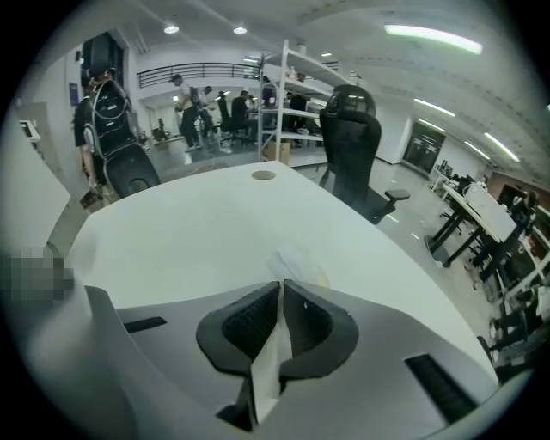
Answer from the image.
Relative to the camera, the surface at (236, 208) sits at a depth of 0.2 m.
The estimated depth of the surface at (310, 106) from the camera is 2.0 m.
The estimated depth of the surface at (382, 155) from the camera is 4.3 m.
